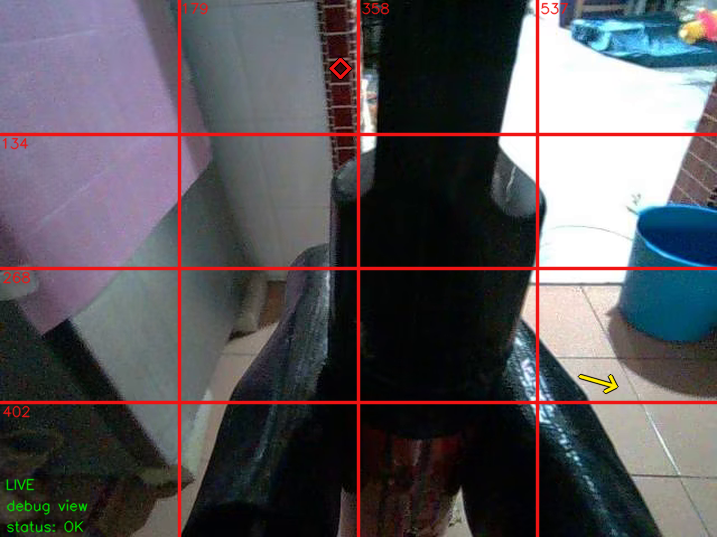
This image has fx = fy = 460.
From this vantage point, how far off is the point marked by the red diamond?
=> About 985 millimetres.
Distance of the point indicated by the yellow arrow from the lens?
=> Around 992 millimetres.
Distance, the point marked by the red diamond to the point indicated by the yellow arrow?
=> Straight line: 906 millimetres.
